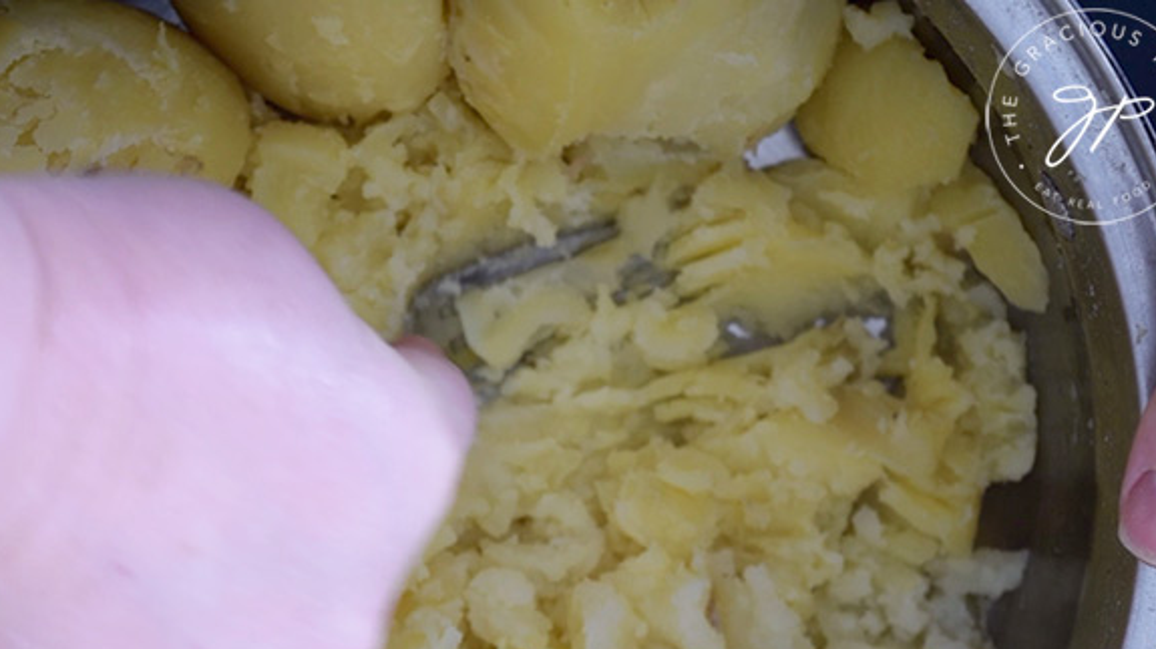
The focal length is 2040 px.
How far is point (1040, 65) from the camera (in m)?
0.325
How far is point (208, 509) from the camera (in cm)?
25.4
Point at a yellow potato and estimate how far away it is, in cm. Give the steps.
Pixel: (889, 117)
Opposite edges: (815, 93), (970, 143)
Apparent size = √((970 − 815)² + (143 − 93)²) = 163 px
Physical size ≈ 2.9 cm
Distance = focal length × physical size / apparent size = 2040 × 2.9 / 163 = 36.3 cm
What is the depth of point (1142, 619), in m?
0.330
